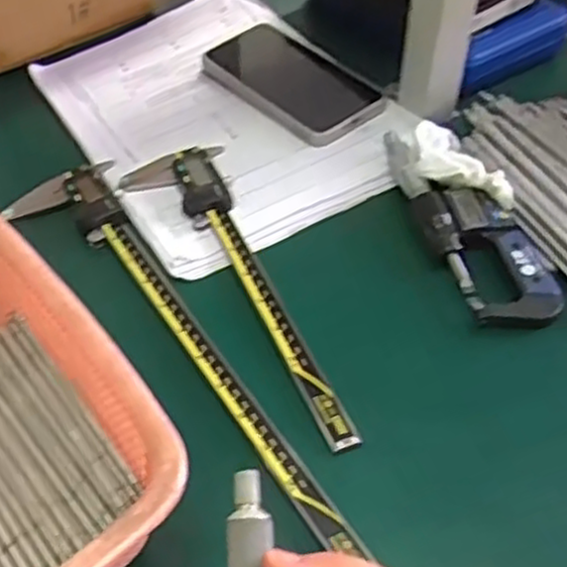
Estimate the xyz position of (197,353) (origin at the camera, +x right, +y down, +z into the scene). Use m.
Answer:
(-0.052, 0.043, 0.450)

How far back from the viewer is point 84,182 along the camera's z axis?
0.540 metres

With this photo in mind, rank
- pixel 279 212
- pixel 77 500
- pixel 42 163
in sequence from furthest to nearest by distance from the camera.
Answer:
pixel 42 163
pixel 279 212
pixel 77 500

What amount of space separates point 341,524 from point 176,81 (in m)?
0.415

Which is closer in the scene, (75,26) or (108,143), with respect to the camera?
(108,143)

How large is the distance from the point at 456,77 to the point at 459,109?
3.0 cm

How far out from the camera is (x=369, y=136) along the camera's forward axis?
22.51 inches

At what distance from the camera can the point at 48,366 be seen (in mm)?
403

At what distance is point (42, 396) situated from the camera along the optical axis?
0.387 meters

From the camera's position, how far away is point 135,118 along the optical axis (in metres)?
0.616

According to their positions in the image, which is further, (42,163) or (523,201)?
(42,163)

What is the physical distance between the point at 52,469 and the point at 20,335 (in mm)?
101

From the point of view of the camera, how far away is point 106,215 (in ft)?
1.736

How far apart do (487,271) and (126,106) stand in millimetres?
320

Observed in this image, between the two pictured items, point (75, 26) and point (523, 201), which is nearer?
point (523, 201)

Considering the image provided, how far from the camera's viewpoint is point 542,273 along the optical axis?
0.481 meters

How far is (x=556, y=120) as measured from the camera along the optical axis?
1.859 ft

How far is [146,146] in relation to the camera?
1.937ft

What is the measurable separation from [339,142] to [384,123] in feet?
0.108

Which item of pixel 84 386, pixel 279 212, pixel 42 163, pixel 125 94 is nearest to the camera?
pixel 84 386

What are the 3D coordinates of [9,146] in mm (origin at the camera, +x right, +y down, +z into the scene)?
(-314, -157, 848)

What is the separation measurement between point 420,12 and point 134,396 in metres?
0.332

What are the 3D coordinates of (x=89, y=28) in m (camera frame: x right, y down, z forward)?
(-0.176, -0.226, 0.688)
